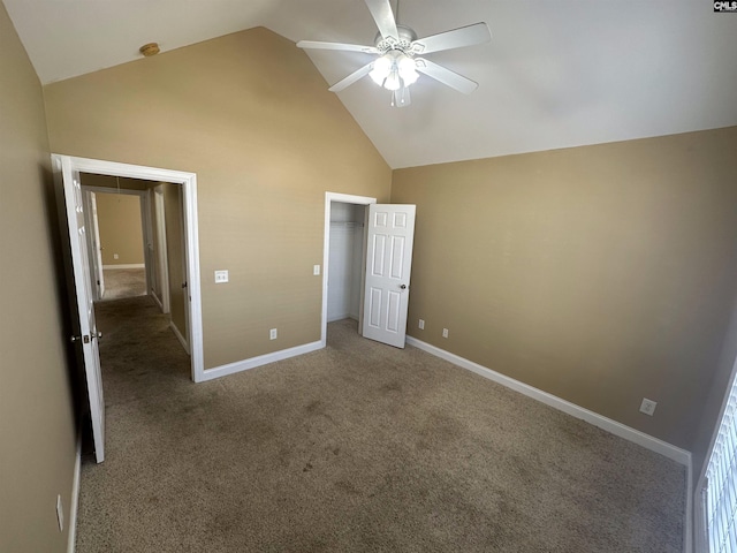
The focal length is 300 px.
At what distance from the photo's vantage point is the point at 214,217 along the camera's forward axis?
116 inches

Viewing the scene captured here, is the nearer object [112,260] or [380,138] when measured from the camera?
[380,138]

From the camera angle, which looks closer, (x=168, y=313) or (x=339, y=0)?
(x=339, y=0)

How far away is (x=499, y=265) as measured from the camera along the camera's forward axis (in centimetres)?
339

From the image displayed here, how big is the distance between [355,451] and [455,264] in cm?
240

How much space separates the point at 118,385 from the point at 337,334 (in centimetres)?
258

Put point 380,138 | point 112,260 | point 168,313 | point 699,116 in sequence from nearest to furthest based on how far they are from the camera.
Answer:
point 699,116
point 380,138
point 168,313
point 112,260

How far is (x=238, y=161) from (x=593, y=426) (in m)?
4.18

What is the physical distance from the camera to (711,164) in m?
2.17

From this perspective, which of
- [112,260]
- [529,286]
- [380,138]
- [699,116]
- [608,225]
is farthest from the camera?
[112,260]

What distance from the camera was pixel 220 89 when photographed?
9.18ft

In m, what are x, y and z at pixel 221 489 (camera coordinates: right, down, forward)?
(-0.94, 1.37, 1.96)

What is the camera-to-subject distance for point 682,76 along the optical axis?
1.92m

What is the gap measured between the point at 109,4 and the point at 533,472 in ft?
12.4

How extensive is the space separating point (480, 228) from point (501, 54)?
1.69m

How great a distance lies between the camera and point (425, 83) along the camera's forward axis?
2.79 meters

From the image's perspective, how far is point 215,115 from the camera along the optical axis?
282 centimetres

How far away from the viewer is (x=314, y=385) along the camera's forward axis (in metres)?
3.21

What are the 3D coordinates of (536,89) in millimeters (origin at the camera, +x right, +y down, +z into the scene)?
(1331, -1487, 2420)

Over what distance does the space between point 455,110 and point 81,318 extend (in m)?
3.41

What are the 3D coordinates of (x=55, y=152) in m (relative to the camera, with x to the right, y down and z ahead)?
(-2.22, -0.88, 2.17)

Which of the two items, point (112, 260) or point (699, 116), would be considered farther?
point (112, 260)

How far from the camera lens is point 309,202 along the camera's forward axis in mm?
3590
